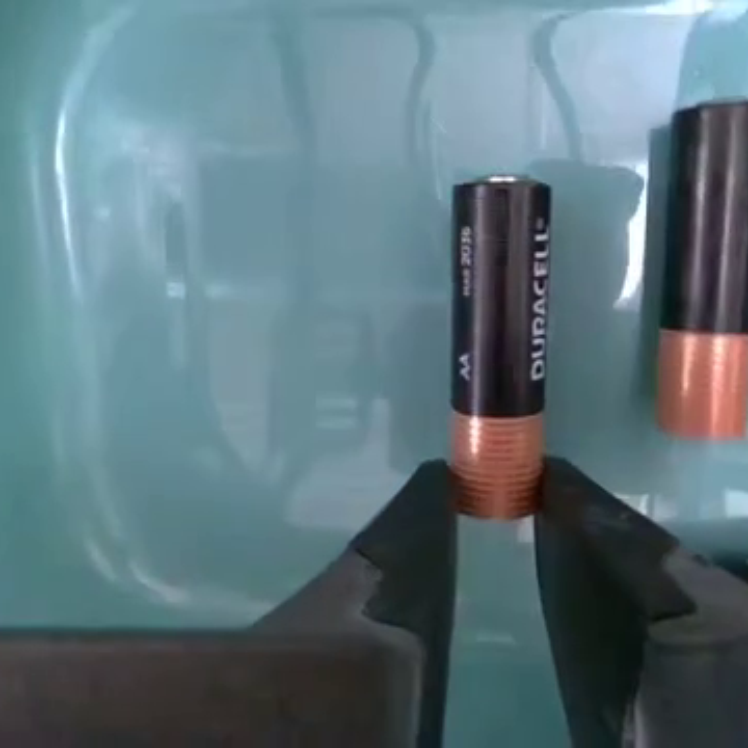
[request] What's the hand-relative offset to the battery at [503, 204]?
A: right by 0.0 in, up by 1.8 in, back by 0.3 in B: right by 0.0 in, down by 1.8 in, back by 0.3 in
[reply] A
